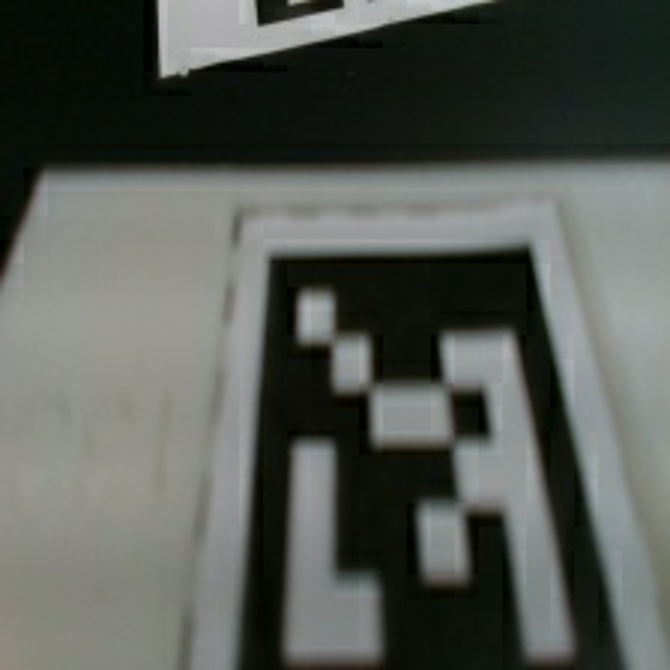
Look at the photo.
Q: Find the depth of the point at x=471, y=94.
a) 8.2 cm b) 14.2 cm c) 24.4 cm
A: c
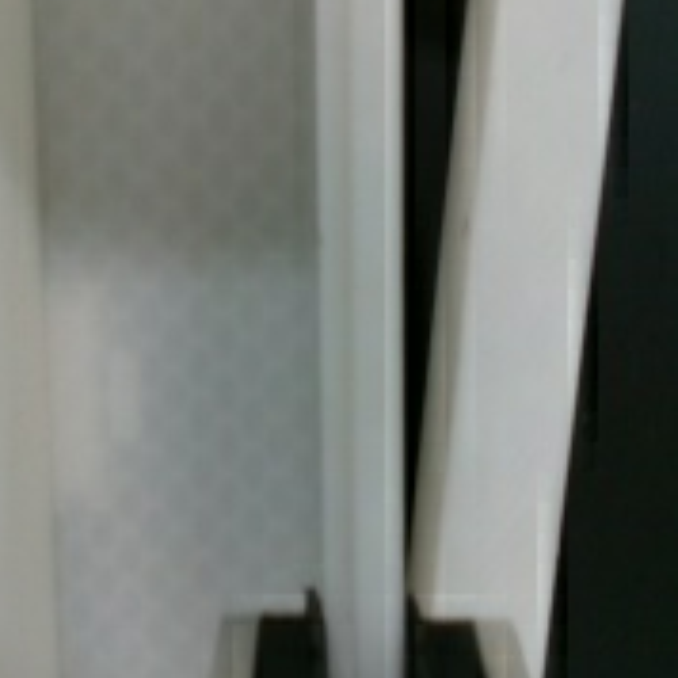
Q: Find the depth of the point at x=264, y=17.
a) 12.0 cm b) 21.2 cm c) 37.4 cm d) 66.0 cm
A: a
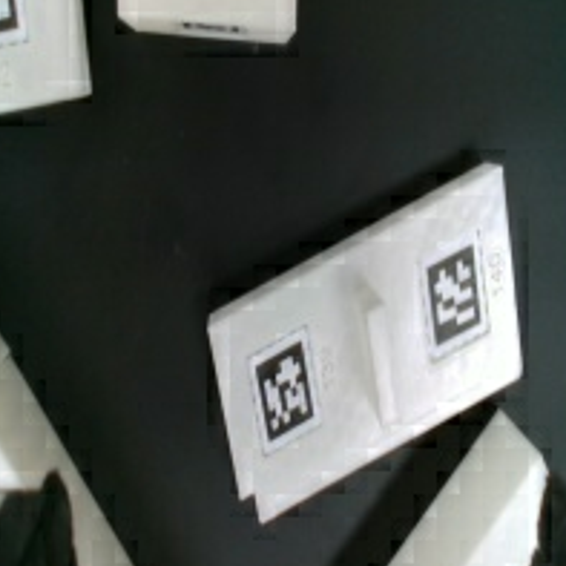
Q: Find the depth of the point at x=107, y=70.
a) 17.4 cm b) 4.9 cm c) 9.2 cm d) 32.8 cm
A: a
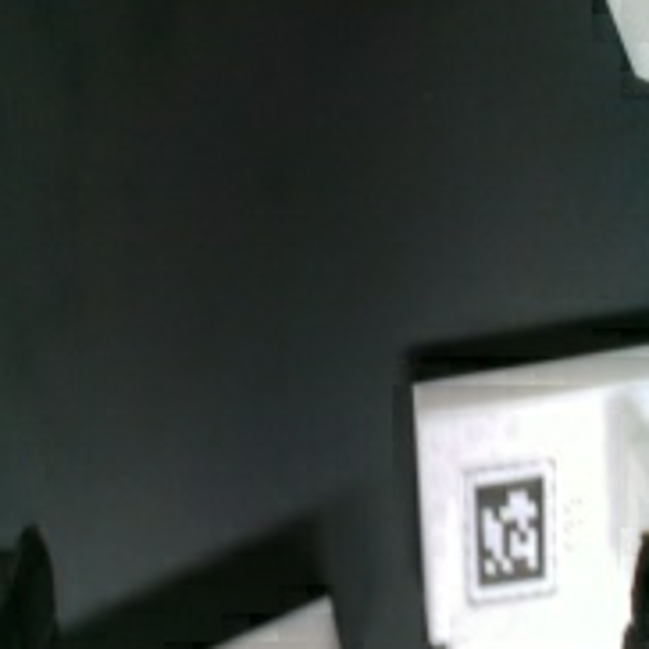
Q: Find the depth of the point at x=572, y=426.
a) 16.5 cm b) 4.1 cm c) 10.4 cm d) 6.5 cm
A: a
